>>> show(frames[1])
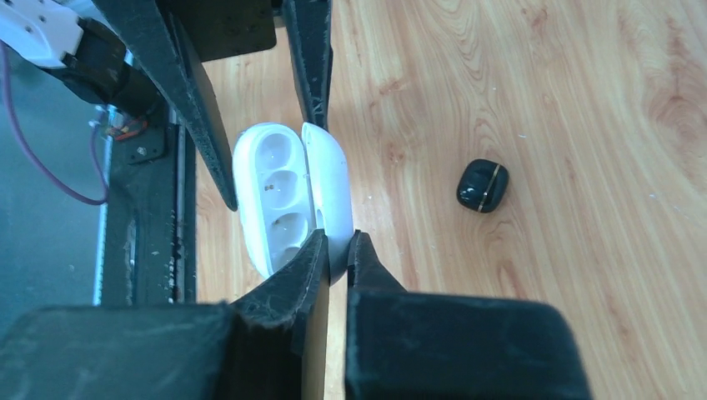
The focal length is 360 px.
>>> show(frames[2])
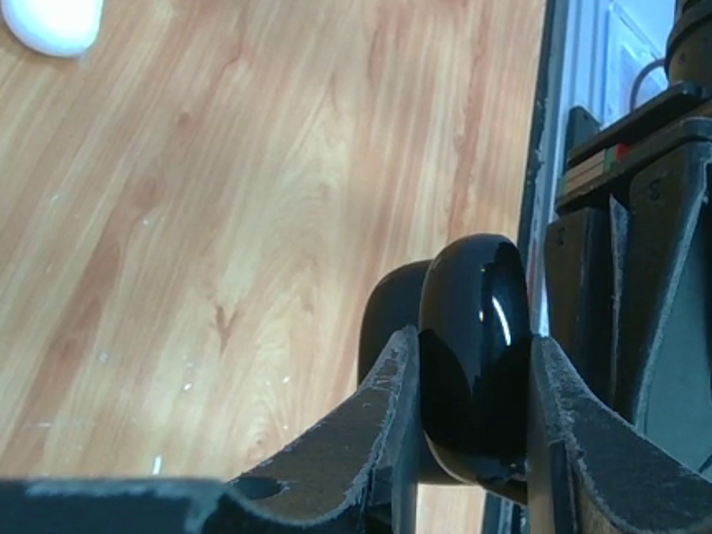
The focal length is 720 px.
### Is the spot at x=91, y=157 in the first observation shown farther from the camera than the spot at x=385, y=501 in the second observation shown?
Yes

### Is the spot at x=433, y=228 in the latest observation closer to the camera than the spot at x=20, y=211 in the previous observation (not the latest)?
Yes

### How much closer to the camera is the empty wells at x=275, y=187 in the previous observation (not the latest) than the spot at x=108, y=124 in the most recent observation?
0.240 m

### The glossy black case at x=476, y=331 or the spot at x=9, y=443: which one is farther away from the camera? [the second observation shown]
The spot at x=9, y=443

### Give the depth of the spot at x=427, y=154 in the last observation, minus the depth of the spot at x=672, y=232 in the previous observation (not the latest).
0.196 m

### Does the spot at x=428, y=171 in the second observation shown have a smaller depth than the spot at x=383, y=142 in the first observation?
No

